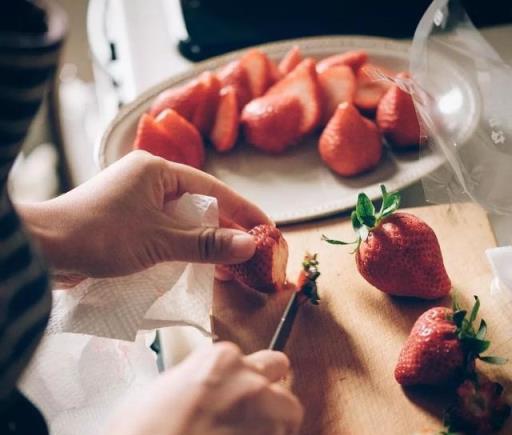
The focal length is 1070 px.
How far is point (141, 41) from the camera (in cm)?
88.6
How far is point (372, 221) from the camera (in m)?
0.632
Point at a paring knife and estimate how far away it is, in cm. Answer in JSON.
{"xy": [297, 300], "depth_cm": 63.3}
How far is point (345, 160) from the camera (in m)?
0.743
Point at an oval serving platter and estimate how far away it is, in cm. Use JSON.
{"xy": [298, 165], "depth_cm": 77.1}
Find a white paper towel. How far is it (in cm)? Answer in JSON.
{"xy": [143, 290], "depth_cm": 62.2}
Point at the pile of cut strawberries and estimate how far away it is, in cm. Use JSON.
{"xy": [285, 110], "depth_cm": 77.9}
